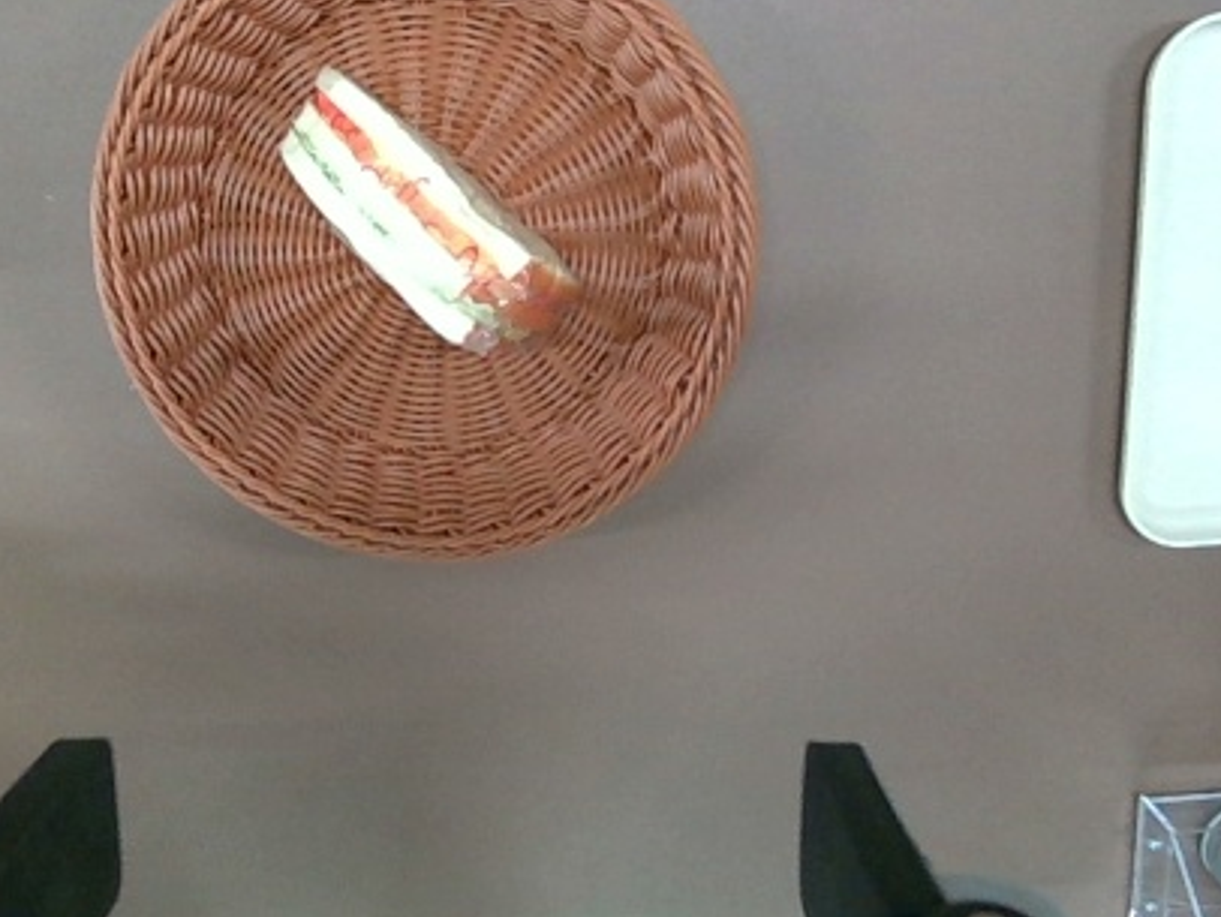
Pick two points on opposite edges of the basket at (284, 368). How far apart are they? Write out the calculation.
Actual span: about 29.0 cm
Opposite edges: (94, 226), (756, 226)
Apparent span = 756 - 94 = 662 px
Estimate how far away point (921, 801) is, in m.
0.651
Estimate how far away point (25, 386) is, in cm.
58.4
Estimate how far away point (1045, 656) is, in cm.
63.0
